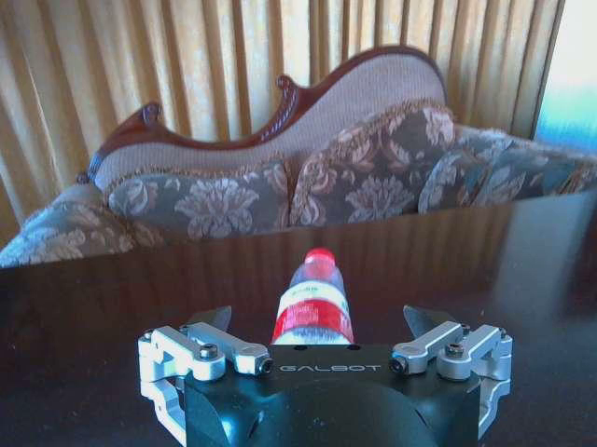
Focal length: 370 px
the spot at pixel (298,260) or the bottle in front: The bottle
dist the spot at pixel (281,201) to the spot at pixel (372,176): 15.2 in
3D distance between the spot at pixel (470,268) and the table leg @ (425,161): Table leg not found
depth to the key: Not in the image
the spot at pixel (89,144) depth value: 77.9 in
